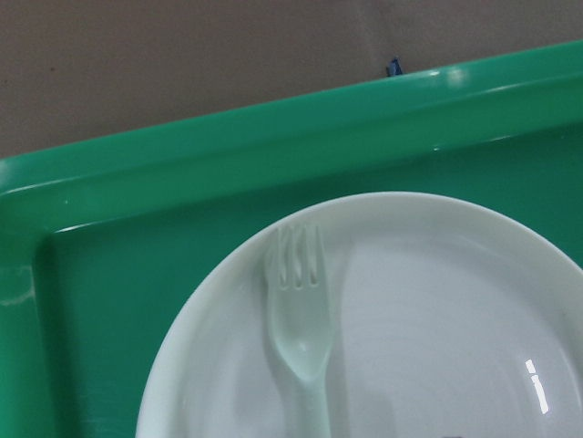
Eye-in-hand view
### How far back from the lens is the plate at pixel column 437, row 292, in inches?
7.3 inches

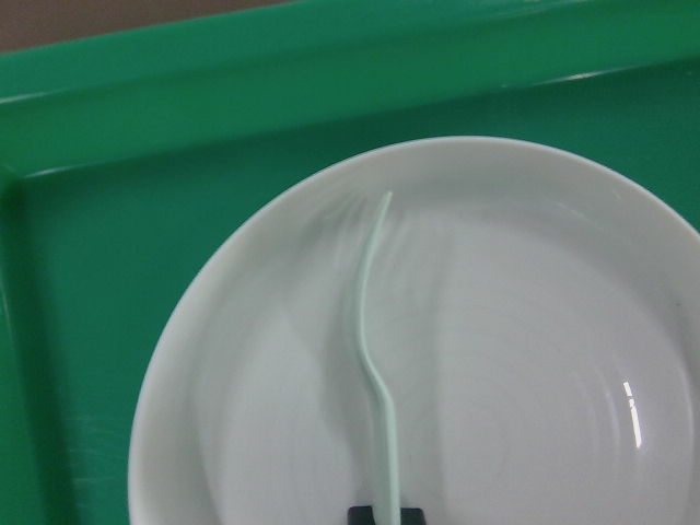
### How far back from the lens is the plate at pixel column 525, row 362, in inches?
6.8 inches

